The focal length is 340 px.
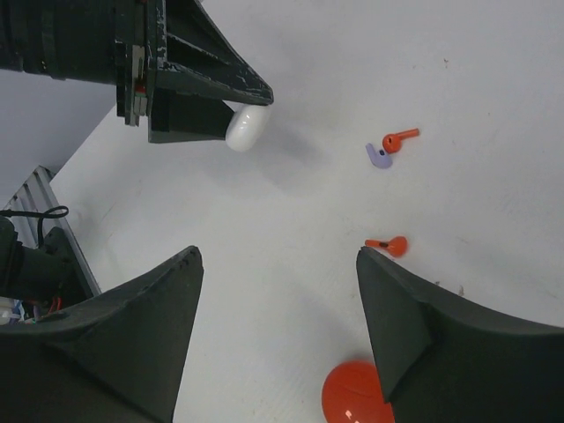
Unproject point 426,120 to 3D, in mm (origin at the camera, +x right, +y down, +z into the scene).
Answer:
(125, -82, 298)

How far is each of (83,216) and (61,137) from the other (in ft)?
0.83

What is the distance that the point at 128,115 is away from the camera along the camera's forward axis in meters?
0.24

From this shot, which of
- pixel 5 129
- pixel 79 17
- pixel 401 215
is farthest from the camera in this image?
pixel 5 129

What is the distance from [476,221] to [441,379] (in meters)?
0.20

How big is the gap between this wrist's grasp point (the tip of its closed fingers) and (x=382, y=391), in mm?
65

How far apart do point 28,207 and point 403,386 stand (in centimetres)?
70.0

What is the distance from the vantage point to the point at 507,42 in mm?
293

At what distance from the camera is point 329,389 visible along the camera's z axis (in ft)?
0.74

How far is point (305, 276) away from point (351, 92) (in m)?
0.20

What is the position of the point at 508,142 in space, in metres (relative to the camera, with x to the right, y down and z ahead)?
(0.170, -0.054, 0.258)

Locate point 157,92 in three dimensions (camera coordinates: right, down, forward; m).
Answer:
(-0.099, -0.095, 0.266)

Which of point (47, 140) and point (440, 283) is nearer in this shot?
point (440, 283)

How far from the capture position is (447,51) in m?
0.32

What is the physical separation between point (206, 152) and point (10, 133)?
1.403 feet

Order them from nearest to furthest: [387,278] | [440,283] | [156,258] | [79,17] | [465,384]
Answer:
[465,384] → [387,278] → [79,17] → [440,283] → [156,258]

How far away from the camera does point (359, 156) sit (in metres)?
0.32

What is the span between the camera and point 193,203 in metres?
0.40

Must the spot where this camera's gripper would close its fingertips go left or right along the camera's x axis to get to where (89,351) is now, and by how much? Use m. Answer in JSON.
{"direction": "left", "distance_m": 0.034}

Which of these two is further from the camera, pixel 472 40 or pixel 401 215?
pixel 472 40

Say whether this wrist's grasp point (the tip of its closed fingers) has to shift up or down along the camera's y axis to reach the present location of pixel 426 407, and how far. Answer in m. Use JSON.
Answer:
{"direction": "down", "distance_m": 0.029}

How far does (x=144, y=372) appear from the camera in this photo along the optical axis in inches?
3.42

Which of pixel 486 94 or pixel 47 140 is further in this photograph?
pixel 47 140

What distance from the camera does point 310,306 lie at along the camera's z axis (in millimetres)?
277

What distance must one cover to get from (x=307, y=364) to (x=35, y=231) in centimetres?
50.5

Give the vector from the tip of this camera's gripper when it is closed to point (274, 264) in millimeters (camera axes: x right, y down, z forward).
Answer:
(-7, 28, 160)

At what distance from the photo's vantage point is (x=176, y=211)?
1.320 feet
